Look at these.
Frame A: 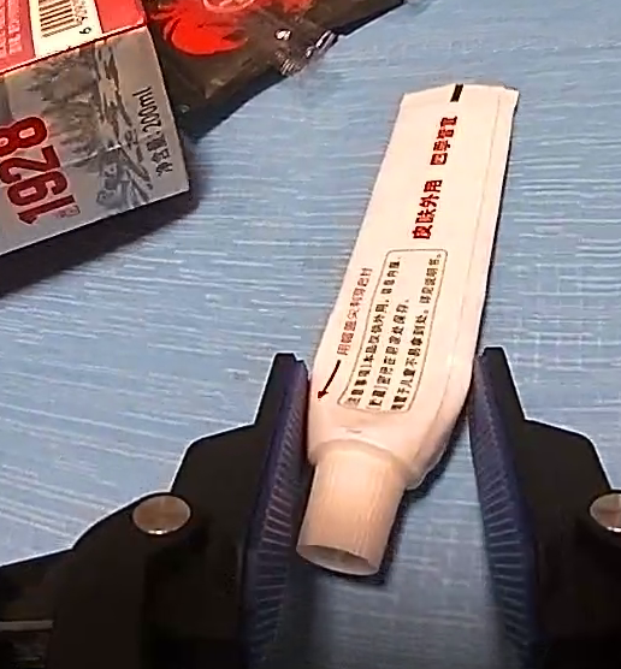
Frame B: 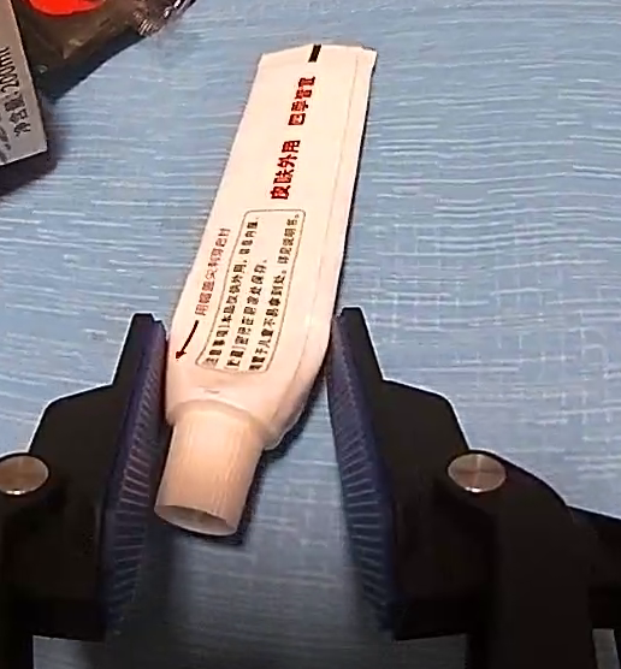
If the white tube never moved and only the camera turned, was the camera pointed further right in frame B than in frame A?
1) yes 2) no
1
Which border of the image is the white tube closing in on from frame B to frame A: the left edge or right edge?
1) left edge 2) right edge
2
